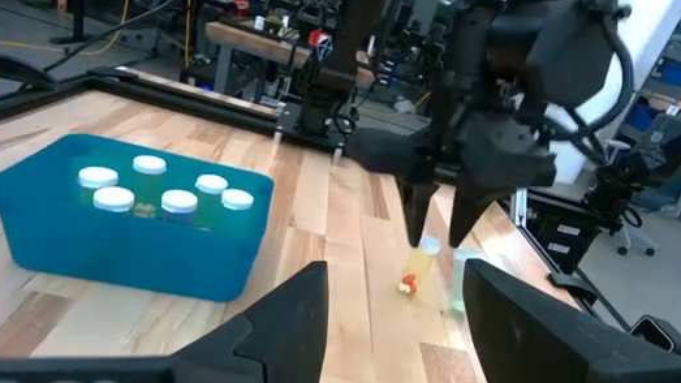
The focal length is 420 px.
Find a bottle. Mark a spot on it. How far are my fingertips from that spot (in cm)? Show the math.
Where the fingertips would meet: pixel (401, 279), depth ≈ 11.0 cm
Bottle: pixel (179, 201), depth ≈ 33.7 cm
Ahead = object depth - fingertip depth = 33.7 - 11.0 = 22.7 cm
Right of the fingertips ≈ -15.7 cm
Down from the fingertips ≈ -2.3 cm
Distance = √(ahead² + right² + down²) = √(22.7² + (-15.7)² + (-2.3)²) = 27.7 cm
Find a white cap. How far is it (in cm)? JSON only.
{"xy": [112, 197], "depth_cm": 31.4}
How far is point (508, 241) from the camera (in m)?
0.64
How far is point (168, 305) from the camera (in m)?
0.32
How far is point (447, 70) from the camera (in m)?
0.34
